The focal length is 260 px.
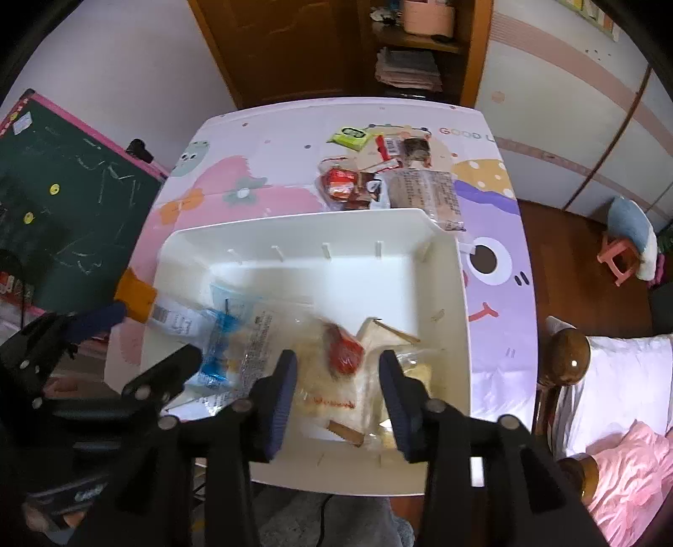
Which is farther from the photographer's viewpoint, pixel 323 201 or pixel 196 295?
pixel 323 201

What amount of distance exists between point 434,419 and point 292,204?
0.341 meters

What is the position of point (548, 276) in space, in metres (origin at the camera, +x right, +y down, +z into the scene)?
(0.998, -0.062, 0.910)

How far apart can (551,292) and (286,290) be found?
1.204 metres

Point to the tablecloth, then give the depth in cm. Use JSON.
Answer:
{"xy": [459, 134], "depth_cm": 36.9}

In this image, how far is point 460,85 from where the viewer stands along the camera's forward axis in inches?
23.43

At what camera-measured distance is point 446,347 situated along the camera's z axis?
22.2 cm

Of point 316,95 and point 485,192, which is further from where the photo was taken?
point 316,95

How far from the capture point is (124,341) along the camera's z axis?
0.321 meters

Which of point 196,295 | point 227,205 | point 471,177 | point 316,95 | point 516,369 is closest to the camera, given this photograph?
point 516,369

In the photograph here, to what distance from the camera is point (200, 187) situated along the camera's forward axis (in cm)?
40.1

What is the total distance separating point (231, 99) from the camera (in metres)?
1.243

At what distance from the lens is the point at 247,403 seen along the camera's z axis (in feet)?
0.252

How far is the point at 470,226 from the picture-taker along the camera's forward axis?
30.5 cm

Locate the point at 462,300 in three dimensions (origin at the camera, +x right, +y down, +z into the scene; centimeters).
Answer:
(10.1, 0.8, 19.1)

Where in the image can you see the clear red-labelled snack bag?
(337,379)

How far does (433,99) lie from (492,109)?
31.3cm

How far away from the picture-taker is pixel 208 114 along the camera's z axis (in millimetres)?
1085

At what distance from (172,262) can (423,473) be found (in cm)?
35.0
